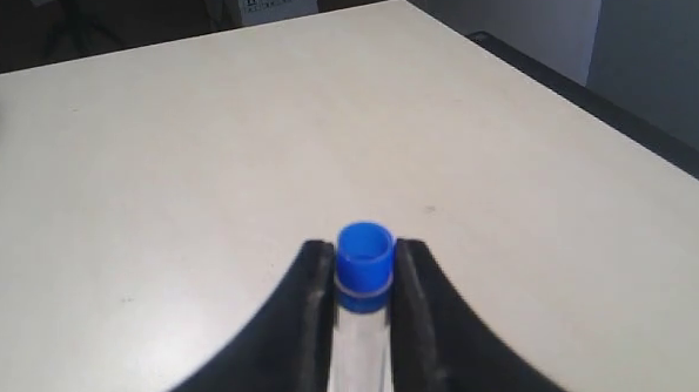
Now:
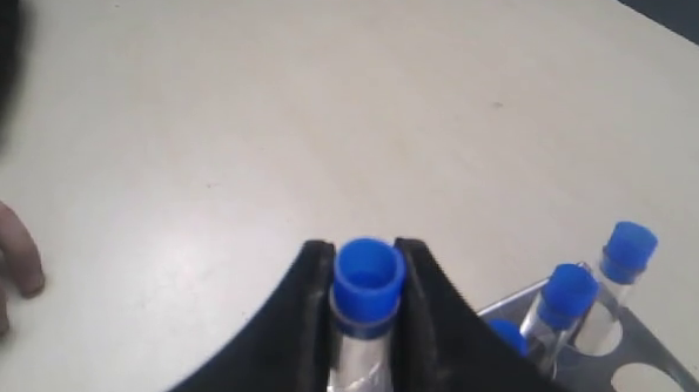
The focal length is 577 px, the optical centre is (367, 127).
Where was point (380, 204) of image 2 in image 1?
hidden
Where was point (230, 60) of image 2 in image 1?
[175, 164]
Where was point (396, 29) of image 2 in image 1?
[343, 130]
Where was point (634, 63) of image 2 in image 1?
[572, 165]
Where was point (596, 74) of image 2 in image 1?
[532, 176]
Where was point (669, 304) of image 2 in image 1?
out of view
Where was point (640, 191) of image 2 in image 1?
[562, 305]
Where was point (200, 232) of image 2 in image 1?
[108, 353]
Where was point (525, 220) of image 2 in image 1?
hidden
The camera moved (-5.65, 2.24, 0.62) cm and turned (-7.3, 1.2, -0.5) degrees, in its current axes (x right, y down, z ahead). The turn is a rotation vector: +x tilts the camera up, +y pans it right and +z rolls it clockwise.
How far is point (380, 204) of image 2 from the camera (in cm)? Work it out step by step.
In image 1: hidden, so can't triangulate
Depth ≈ 34.2 cm
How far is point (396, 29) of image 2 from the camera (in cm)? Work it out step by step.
In image 1: (343, 130)
Lens distortion: small
Corrected for the turn = (343, 130) rotated by (7.3, -1.2, 0.5) degrees = (331, 56)
Shift in x = 331 − 396 = -65 px
Pixels from centre = 331 − 367 = -36 px
Depth = (focal length × move right − pixels from centre × move ahead) / shift = (577 × (-5.65) − (-36) × 0.62) / (-65) = (-3260.05 − (-22.32)) / (-65) = -3237.73 / (-65) = 49.8 cm
